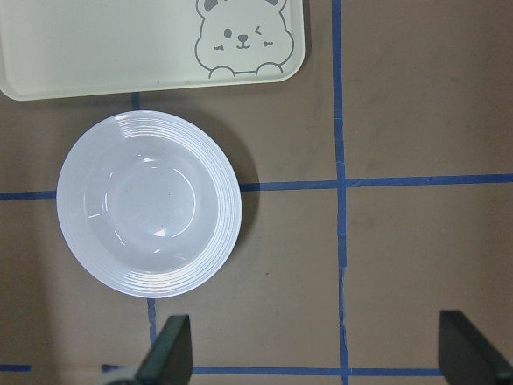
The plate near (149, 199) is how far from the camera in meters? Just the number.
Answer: 0.506
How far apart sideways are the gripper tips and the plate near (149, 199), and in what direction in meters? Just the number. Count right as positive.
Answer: -0.178
